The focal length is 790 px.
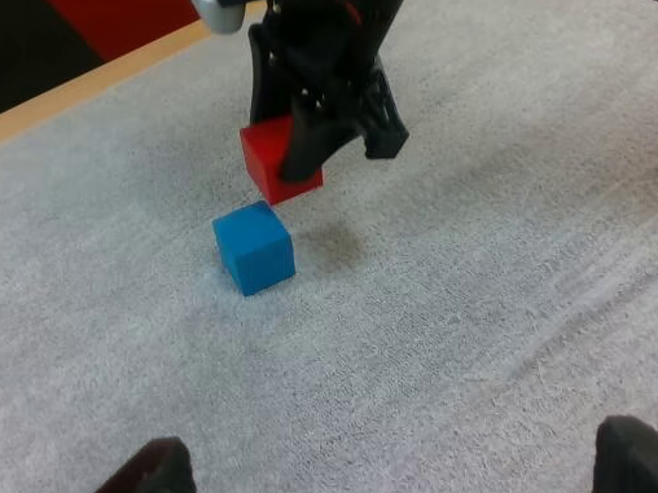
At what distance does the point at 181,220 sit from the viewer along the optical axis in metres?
0.56

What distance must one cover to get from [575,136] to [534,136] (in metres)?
0.03

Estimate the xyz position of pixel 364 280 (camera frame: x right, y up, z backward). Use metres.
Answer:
(0.023, -0.022, -0.509)

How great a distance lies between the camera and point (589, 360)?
1.482ft

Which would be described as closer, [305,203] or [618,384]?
[618,384]

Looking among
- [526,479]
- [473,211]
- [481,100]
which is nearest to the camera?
[526,479]

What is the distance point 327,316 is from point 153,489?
15.93 inches

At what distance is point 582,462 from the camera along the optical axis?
41.0 cm

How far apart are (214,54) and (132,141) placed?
0.403ft

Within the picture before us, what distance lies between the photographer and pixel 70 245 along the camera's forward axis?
21.94 inches

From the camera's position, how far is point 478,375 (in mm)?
452

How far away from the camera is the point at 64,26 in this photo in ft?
3.15

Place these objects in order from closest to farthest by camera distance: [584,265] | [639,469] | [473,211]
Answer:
1. [639,469]
2. [584,265]
3. [473,211]

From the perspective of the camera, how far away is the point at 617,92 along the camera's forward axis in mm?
614

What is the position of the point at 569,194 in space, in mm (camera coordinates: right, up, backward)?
(166, 36, -543)

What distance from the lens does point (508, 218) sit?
53.4 cm

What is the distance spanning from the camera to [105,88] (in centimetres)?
68.0

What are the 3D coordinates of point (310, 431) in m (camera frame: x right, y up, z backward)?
(-0.010, -0.103, -0.439)

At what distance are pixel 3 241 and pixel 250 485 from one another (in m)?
0.27

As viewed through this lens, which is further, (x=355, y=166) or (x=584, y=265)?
(x=355, y=166)

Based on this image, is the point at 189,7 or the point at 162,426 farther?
the point at 189,7

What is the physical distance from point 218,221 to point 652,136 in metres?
0.32

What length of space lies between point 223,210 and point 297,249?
69 mm
